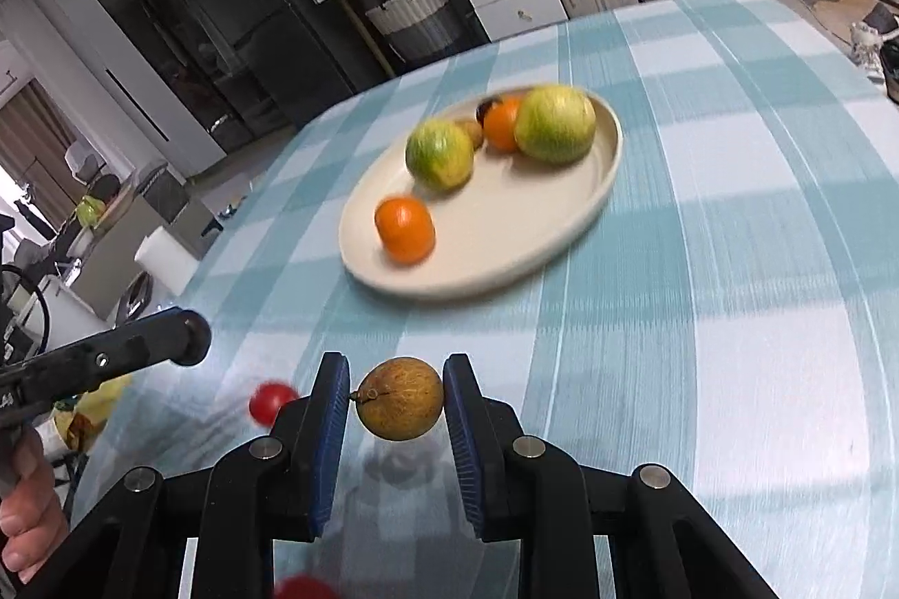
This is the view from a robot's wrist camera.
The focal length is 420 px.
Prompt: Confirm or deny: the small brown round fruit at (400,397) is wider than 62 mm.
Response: no

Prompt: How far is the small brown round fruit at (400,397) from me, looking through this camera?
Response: roughly 5.1 in

